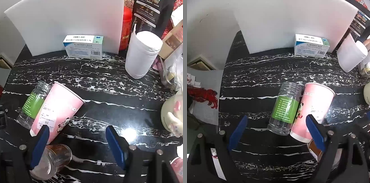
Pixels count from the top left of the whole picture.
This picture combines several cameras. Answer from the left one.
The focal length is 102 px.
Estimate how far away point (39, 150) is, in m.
0.084
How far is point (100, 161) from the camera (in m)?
0.220
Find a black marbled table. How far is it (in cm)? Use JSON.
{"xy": [111, 90], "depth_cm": 28.0}
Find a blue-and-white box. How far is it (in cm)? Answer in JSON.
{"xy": [84, 45], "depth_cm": 28.1}
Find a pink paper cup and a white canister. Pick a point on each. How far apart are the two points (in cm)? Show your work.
Pink paper cup: pixel (57, 110), depth ≈ 21.0 cm
White canister: pixel (141, 55), depth ≈ 19.4 cm
Gap across the image ≈ 23.2 cm
Depth gap = 21.0 − 19.4 = 1.6 cm
Straight-line distance = √(gap across the image² + depth gap²) = √(23.2² + 1.6²) = 23.3 cm
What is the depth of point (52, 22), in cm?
24.9
